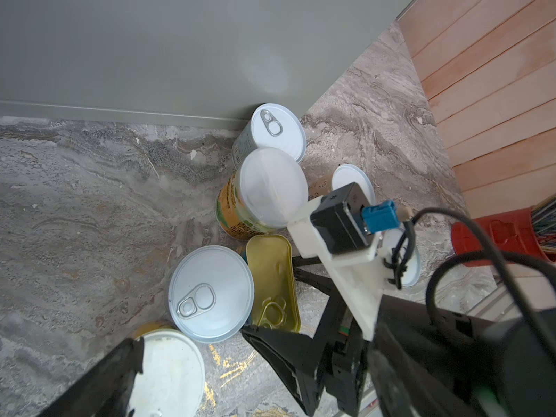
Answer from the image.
- Tell me whether the spot at pixel column 192, row 45 is closer to the camera than the gold-topped tin at column 272, row 281. True or false?
- True.
- How far does the pull-tab can at column 210, row 292 lie from the point of view of this shot? Answer in a sentence.
- The pull-tab can at column 210, row 292 sits about 19.4 centimetres away.
- Which of the plastic-lidded can at column 272, row 189 and the spot at pixel column 405, row 105 is at the greater distance from the camera? Answer in a sentence.
- The spot at pixel column 405, row 105 is farther.
- Any idea how far the plastic-lidded can at column 272, row 189 is from the spot at pixel column 86, row 310? Tell me briefly.
- 19.7 centimetres
- What distance separates the white-lidded orange can at column 170, row 368 from the camera? Answer in a sentence.
- Its depth is about 15.5 centimetres.
- closer one? the spot at pixel column 161, row 400 / the spot at pixel column 108, row 249
Answer in a sentence.
- The spot at pixel column 161, row 400 sits closer.
